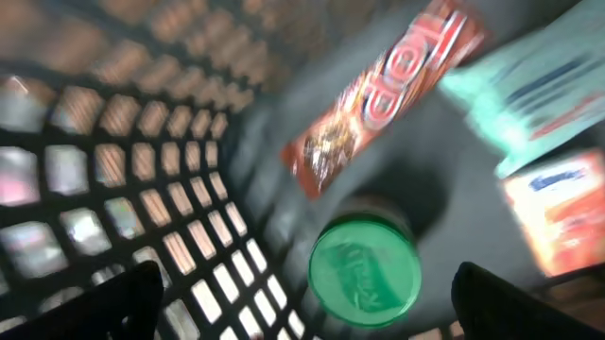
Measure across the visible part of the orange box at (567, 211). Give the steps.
Actual size ≈ 7.1 cm
Edge pixels: (550, 166), (587, 265)
Size in pixels = √((587 − 550)² + (265 − 166)²) = 106 px
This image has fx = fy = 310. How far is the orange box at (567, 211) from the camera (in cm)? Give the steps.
Distance = focal length × actual size / size in pixels = 310 × 7.1 / 106 = 20.8 cm
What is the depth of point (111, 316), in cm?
7.7
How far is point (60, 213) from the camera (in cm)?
14.2
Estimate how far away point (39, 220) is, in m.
0.134
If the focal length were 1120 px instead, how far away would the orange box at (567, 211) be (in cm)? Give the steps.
Distance = focal length × actual size / size in pixels = 1120 × 7.1 / 106 = 75.0 cm
